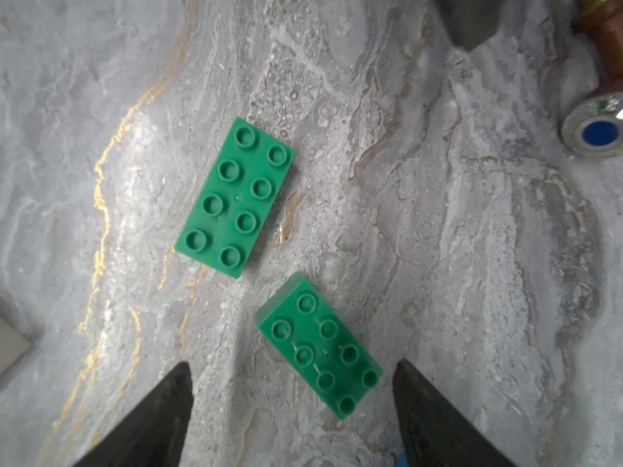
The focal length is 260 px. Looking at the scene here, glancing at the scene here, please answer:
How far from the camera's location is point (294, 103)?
0.143 meters

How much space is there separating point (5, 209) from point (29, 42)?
0.242ft

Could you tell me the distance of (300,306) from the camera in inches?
5.04

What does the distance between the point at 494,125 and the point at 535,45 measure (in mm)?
64

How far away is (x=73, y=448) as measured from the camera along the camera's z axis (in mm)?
119

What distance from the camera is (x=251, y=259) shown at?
0.139 meters

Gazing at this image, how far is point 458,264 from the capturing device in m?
0.175

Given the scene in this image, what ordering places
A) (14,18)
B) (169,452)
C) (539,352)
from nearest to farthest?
(169,452), (14,18), (539,352)

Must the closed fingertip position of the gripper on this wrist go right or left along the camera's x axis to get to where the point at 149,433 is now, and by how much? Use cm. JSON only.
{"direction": "left", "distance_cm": 3.7}

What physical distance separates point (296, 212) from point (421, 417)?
0.322ft

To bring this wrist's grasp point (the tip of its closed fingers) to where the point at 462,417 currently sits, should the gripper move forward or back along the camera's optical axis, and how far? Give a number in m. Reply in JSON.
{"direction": "back", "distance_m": 0.024}

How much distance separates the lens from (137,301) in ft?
0.414

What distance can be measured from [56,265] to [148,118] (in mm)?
79

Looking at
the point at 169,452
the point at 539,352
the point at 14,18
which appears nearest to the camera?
the point at 169,452

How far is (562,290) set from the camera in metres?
0.201

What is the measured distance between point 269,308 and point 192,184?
72mm

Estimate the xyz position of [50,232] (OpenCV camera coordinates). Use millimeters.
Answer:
(-124, -1, 116)

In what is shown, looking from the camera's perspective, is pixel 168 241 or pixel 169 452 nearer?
pixel 169 452

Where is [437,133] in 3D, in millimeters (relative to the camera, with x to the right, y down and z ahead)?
(78, -59, 168)

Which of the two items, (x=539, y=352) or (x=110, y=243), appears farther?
(x=539, y=352)

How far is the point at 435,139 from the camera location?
0.168m

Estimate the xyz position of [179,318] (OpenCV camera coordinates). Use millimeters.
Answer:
(-68, 40, 131)

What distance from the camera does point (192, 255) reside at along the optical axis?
115 mm

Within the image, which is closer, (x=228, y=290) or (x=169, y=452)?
(x=169, y=452)

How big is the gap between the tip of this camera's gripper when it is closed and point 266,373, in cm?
5.5

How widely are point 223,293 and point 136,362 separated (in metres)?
0.052

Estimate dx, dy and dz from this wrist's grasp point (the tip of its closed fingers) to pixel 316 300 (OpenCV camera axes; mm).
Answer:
(7, -18, 34)
